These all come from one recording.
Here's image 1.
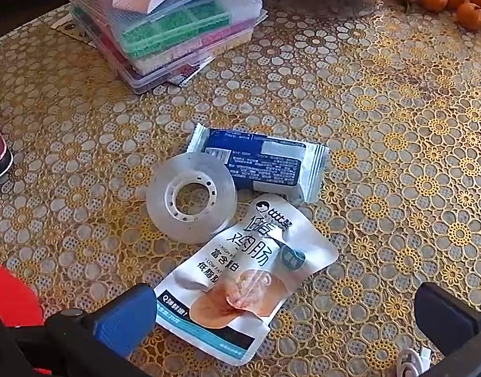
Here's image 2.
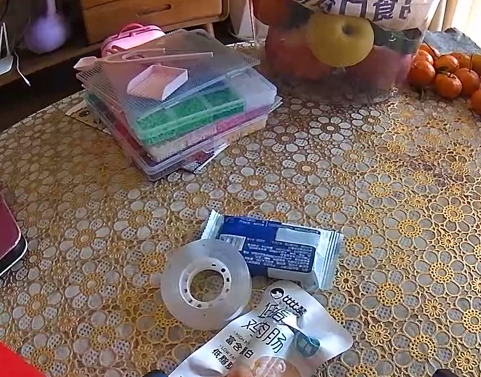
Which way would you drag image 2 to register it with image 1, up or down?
up
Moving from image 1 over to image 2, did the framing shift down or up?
up
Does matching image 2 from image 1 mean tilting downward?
no
